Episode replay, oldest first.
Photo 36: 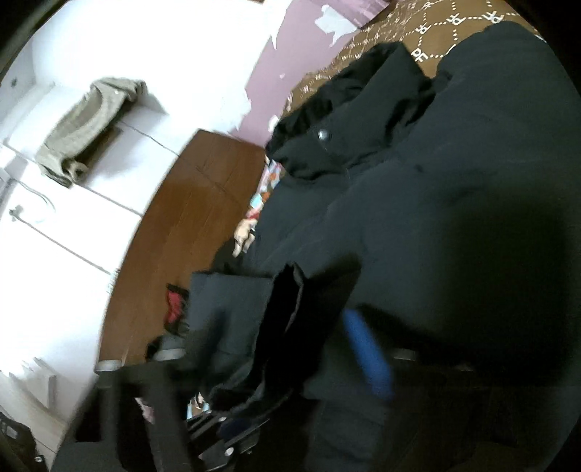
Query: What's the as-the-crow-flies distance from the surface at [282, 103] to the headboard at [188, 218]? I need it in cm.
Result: 77.0cm
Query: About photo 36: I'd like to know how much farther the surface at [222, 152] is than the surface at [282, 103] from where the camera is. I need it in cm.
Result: 16.2cm
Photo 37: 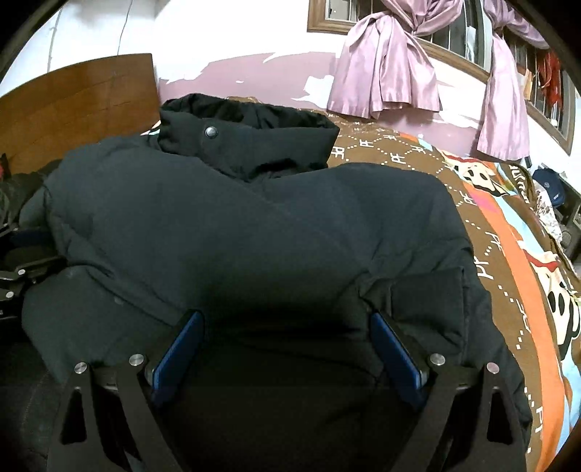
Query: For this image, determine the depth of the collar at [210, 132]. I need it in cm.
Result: 22.5cm
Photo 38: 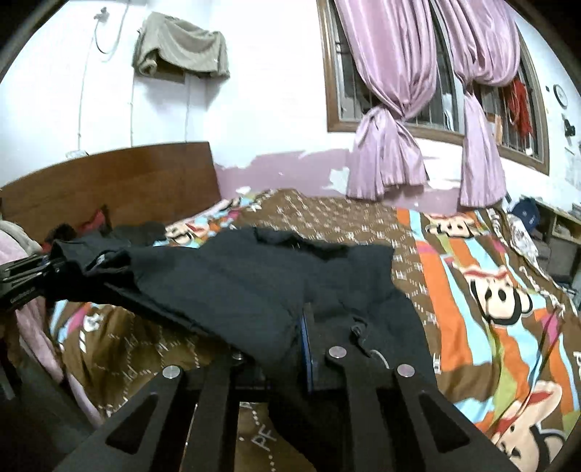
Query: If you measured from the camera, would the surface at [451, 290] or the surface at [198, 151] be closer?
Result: The surface at [451, 290]
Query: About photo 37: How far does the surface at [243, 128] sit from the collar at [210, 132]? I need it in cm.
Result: 3.9cm
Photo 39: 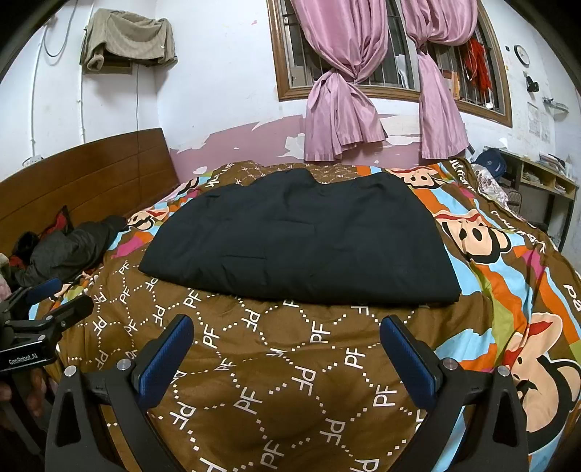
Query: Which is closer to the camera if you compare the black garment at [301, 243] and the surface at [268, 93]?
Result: The black garment at [301, 243]
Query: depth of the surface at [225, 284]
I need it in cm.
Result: 32.4cm
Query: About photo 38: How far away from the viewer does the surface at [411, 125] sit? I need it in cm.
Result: 102.3cm
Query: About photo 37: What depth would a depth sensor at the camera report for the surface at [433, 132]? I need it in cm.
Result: 75.9cm
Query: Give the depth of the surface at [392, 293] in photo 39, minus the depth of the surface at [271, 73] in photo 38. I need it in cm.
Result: -88.8cm
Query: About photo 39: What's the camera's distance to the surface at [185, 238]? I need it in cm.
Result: 35.9cm
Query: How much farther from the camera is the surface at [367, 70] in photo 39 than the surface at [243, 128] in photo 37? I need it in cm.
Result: 69.8cm
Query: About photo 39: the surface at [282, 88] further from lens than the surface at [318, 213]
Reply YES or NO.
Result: YES
